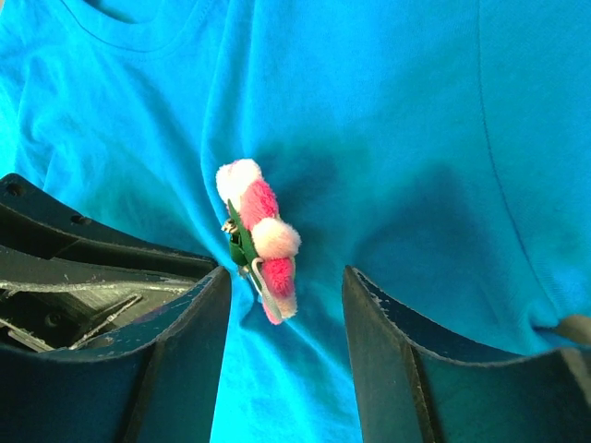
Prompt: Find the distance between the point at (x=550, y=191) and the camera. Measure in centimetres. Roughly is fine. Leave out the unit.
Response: 10

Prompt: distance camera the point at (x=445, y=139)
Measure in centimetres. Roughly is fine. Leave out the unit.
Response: 12

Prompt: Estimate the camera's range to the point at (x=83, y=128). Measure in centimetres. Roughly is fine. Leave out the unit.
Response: 26

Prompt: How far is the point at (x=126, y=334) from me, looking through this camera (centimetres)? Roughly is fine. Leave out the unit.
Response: 8

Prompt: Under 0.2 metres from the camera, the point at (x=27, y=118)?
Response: no

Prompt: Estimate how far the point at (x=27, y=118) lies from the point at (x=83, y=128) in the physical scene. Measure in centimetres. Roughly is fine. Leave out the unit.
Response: 7

